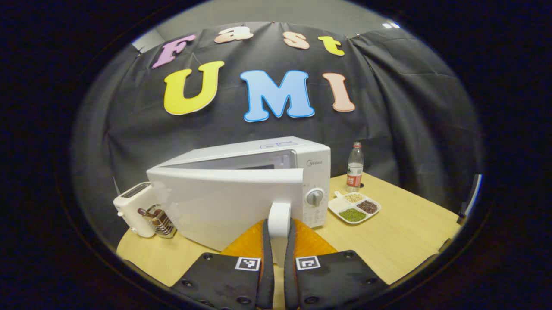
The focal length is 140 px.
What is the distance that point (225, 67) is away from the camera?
54.8 cm

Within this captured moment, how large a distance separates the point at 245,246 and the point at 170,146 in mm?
691

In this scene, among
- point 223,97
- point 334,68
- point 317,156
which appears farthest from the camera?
point 334,68

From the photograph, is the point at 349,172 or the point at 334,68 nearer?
the point at 349,172

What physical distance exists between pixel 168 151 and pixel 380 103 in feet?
4.775

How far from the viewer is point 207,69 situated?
0.523m

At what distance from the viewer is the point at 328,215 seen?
1.331 feet

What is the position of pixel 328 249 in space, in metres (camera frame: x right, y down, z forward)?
(0.041, 0.081, 0.079)

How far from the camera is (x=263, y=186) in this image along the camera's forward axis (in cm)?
14.8

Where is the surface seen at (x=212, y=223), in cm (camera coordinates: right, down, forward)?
(-10.9, 12.7, 19.2)

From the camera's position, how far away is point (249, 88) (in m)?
0.600

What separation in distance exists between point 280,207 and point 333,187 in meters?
0.536

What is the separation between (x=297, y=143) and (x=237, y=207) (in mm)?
235

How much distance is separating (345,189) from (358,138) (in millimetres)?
415

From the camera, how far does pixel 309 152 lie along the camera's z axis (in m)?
0.272

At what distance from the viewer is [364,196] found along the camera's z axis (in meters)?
0.454

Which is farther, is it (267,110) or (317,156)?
(267,110)

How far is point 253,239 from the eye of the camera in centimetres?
9.8

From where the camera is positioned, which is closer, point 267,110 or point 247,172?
point 247,172

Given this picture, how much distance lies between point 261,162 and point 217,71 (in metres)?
0.652

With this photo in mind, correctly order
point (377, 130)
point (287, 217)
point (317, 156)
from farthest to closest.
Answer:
point (377, 130), point (317, 156), point (287, 217)

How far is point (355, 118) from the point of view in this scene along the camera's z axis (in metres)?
0.742

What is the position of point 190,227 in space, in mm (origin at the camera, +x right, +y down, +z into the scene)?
(-186, 171, 219)
